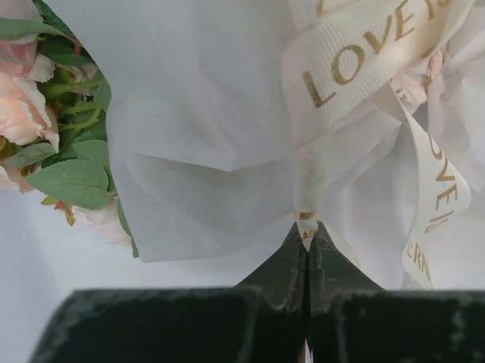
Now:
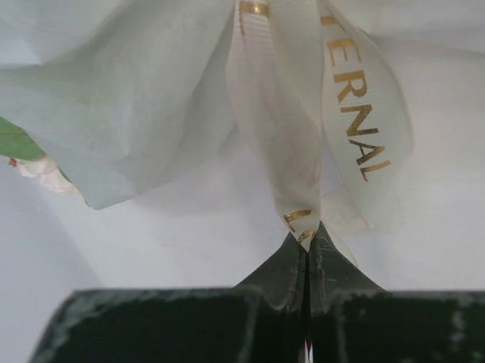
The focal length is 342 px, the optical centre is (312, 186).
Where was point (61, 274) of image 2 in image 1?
[32, 306]
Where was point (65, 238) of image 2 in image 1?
[47, 269]
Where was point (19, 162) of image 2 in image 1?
[79, 209]
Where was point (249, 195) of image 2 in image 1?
hidden
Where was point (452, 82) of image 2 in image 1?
[478, 221]
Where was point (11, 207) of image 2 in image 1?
[2, 231]
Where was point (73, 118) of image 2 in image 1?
[201, 208]
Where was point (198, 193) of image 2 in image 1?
[230, 256]
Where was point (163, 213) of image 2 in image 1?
[183, 266]
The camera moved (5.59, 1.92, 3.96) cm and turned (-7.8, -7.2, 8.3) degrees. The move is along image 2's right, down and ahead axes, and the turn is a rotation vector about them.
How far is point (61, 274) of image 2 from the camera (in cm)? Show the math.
Same point in image 1: (32, 306)
Lens distortion: small
With the camera's turn undone = (32, 306) rotated by (7.8, 7.2, -8.3) degrees = (121, 279)
Shift in x = 121 - 61 = 60 px
Pixels from centre = 121 - 312 = -191 px
Depth = (focal length * move right - pixels from centre * move ahead) / shift = (342 * 5.59 - (-191) * 3.96) / 60 = (1911.78 - (-756.36)) / 60 = 2668.14 / 60 = 44.5 cm
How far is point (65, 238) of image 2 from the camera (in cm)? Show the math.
Same point in image 1: (47, 269)
Lens distortion: small
With the camera's turn undone = (47, 269) rotated by (7.8, 7.2, -8.3) degrees = (126, 247)
Shift in x = 126 - 65 = 61 px
Pixels from centre = 126 - 312 = -186 px
Depth = (focal length * move right - pixels from centre * move ahead) / shift = (342 * 5.59 - (-186) * 3.96) / 61 = (1911.78 - (-736.56)) / 61 = 2648.34 / 61 = 43.4 cm
